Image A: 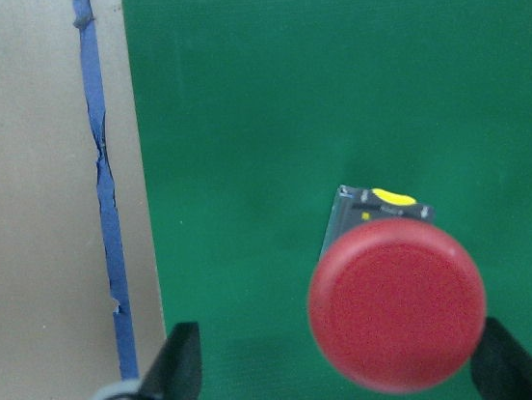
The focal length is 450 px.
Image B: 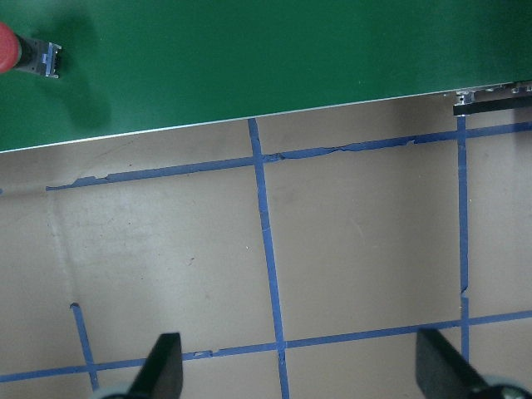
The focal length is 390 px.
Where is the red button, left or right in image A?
right
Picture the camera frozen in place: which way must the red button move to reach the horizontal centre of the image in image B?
right
